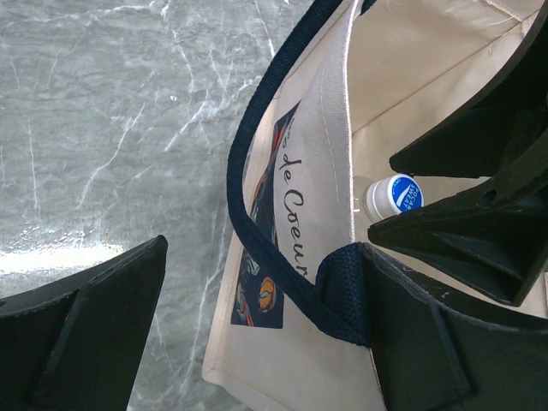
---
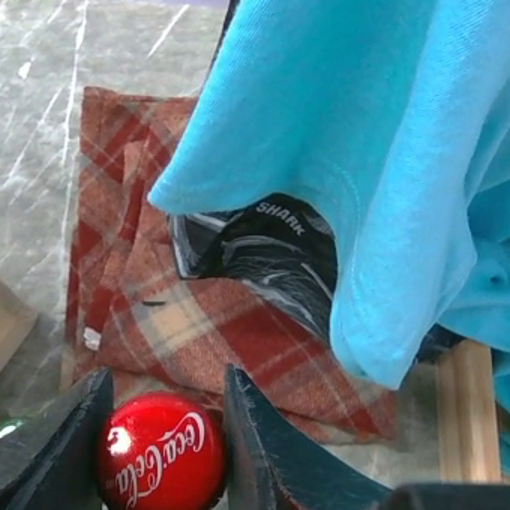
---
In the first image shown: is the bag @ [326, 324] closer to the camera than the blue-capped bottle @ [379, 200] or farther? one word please closer
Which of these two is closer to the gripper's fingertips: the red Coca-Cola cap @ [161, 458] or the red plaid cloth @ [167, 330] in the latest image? the red Coca-Cola cap
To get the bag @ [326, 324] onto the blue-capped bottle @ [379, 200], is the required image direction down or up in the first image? up
